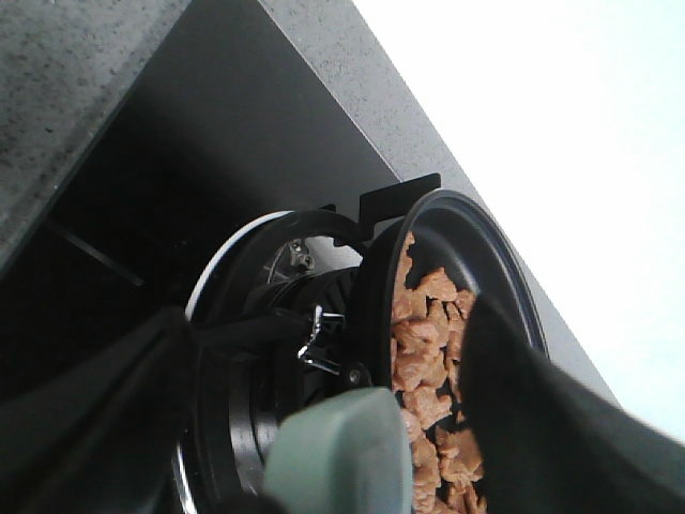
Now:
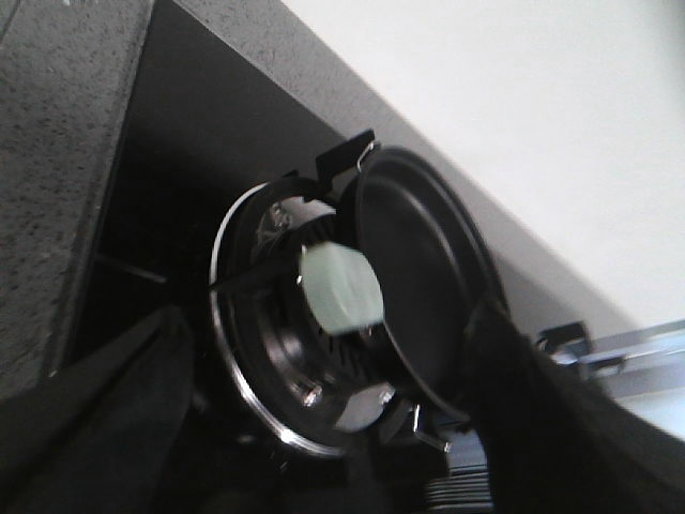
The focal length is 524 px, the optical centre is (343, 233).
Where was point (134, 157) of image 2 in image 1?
[129, 136]
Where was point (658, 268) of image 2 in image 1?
out of view
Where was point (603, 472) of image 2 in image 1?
on the gripper
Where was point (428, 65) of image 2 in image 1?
[511, 124]
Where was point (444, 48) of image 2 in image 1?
[535, 108]
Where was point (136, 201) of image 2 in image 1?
[113, 192]
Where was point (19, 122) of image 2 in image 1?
out of view
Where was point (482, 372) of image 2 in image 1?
on the gripper
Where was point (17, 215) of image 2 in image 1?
out of view
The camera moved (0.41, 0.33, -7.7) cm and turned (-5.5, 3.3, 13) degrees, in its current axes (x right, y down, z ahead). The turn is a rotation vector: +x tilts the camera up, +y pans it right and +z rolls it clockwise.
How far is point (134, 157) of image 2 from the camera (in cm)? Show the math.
Match in image 1: (129, 136)
Lens distortion: small
Corrected for the turn = (129, 136) rotated by (5.5, -3.3, -13) degrees = (66, 137)
Parallax in x = 66 - 134 = -68 px
Pixels from centre = 66 - 343 = -277 px
Depth = (focal length * move right - pixels from centre * move ahead) / parallax = (524 * 0.41 - (-277) * (-7.7)) / (-68) = (214.84 - 2132.9) / (-68) = -1918.06 / (-68) = 28.2 cm
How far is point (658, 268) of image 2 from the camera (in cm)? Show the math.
Match in image 1: out of view, so can't triangulate
Depth ~ 93.6 cm
